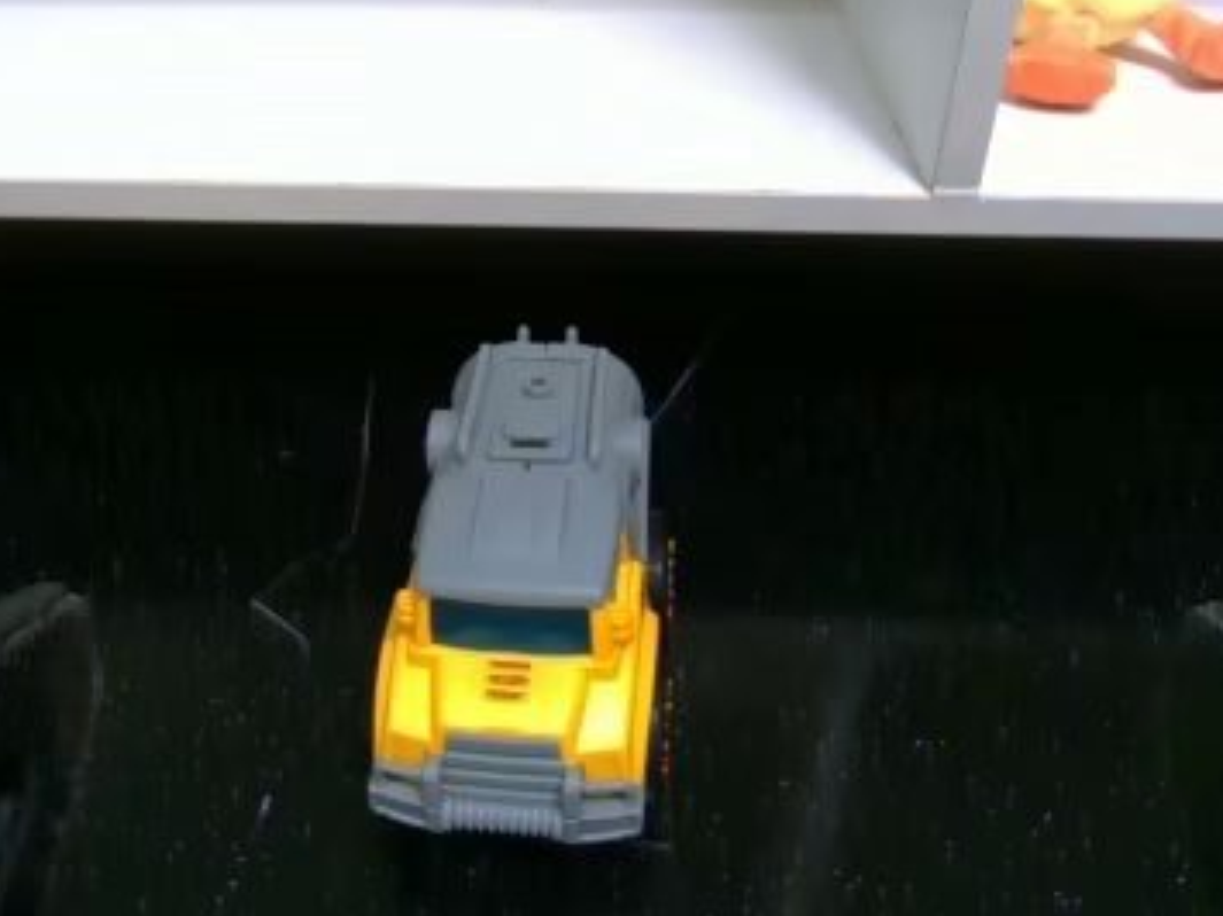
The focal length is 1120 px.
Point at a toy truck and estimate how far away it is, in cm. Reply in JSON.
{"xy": [515, 607], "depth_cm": 22.1}
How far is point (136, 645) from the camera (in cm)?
28.9
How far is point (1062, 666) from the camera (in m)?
0.287
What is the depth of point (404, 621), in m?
0.232
